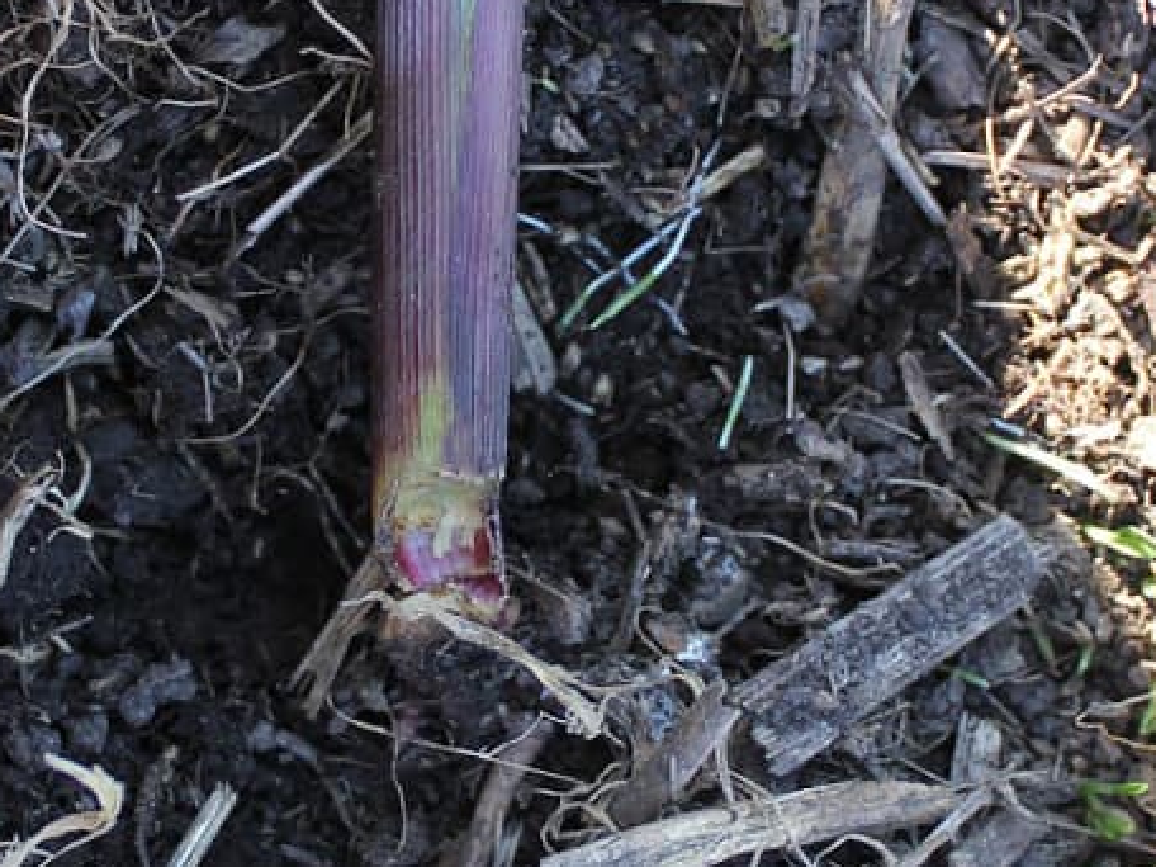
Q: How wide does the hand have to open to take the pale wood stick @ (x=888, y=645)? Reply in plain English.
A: I'd estimate 1.4 cm.
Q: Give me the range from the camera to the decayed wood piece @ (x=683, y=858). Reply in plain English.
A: The decayed wood piece @ (x=683, y=858) sits about 46.9 cm away.
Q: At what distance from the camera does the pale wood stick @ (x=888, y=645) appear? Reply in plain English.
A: Close to 49.2 cm.
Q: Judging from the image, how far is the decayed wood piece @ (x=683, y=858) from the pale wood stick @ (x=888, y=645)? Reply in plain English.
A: approx 4.9 cm
